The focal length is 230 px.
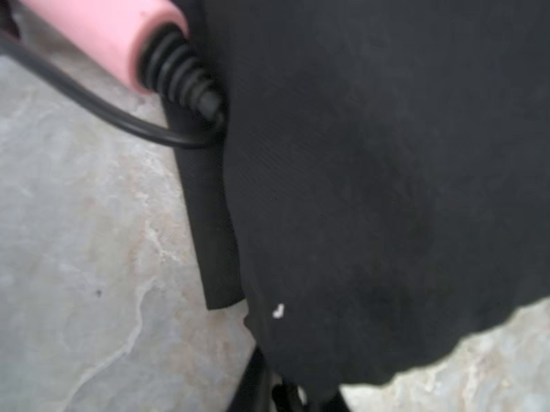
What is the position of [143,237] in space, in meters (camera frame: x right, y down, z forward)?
(-0.053, 0.012, 0.098)

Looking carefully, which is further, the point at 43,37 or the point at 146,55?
the point at 43,37

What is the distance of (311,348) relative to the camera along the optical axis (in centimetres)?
6.5

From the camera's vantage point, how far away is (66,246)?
0.307 feet

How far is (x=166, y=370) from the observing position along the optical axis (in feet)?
0.303

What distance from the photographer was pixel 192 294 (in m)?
0.097

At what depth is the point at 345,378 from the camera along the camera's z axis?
64 mm

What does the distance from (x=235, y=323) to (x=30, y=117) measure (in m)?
0.113

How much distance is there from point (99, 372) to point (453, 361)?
156 mm

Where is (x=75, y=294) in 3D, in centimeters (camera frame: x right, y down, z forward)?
(-7.6, 3.2, 9.2)

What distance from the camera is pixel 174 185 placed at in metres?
0.102

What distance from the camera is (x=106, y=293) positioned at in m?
0.093

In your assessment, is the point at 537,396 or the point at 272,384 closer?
the point at 272,384

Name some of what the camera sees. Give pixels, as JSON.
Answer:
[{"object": "black cloth", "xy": [392, 178]}]

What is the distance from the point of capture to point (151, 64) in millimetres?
83

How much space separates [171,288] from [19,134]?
0.082 meters

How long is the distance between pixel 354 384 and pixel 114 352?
88mm
